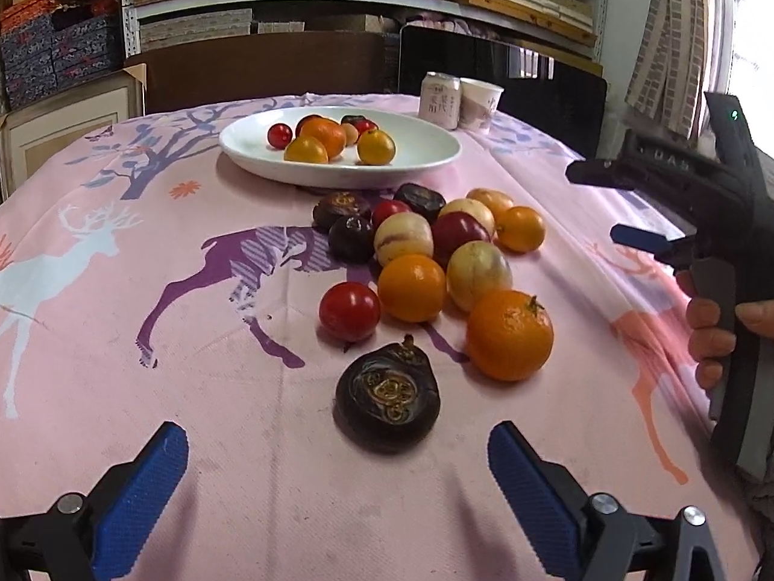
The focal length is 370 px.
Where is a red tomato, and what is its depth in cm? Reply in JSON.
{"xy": [350, 310], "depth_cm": 17.5}
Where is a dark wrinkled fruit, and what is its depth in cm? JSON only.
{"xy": [387, 393], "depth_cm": 14.2}
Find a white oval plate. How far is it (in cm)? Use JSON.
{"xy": [427, 152], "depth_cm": 37.5}
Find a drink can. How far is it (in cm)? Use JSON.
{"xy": [440, 101], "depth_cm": 47.2}
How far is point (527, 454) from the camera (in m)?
0.09
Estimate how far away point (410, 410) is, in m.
0.14
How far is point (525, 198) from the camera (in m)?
0.33
